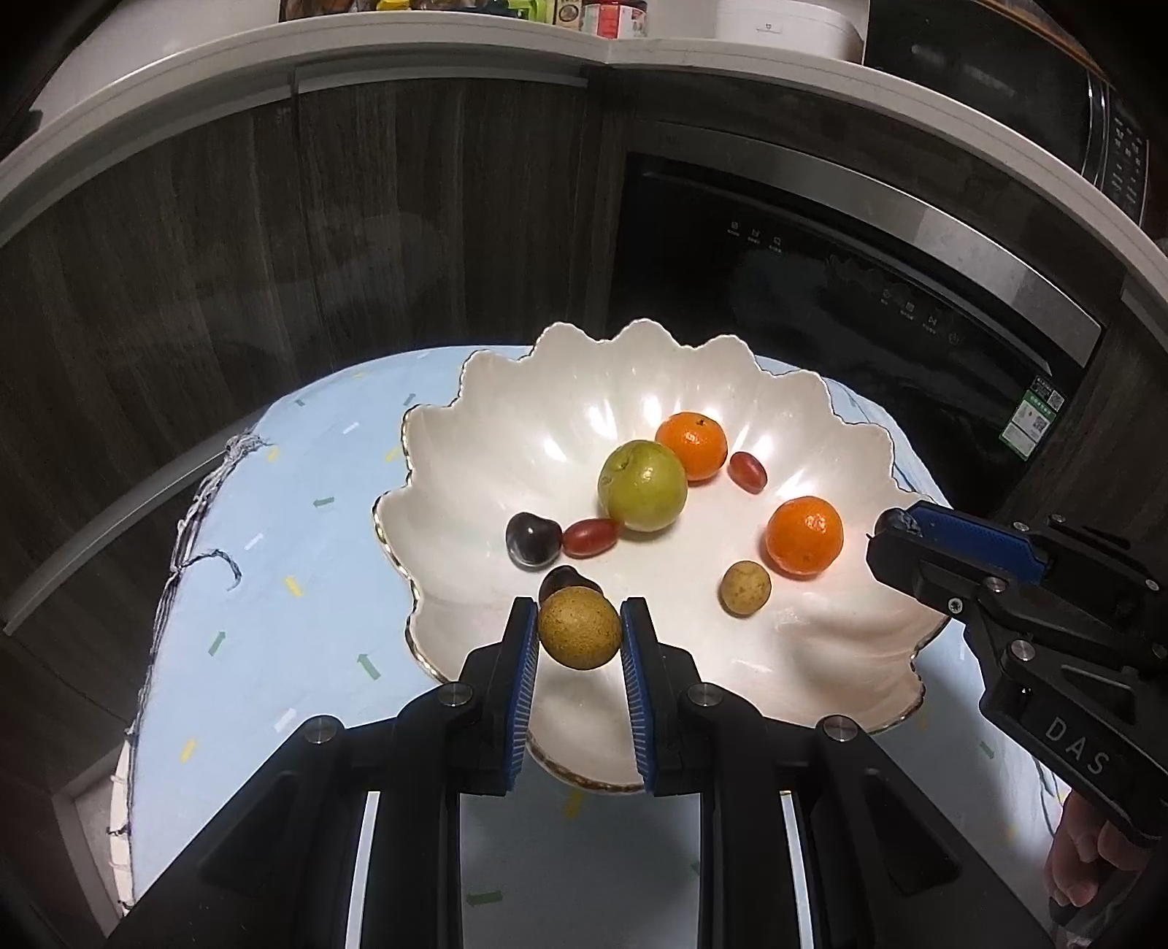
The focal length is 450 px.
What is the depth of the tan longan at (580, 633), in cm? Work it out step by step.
Real span ≈ 2.2 cm
Endpoints: (580, 586), (580, 670)
Apparent span = 670 − 586 = 84 px
Depth = focal length × real span / apparent span = 450 × 2.2 / 84 = 11.8 cm
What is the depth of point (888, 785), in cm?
4.8
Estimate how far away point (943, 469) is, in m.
0.373
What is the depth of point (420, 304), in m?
0.461
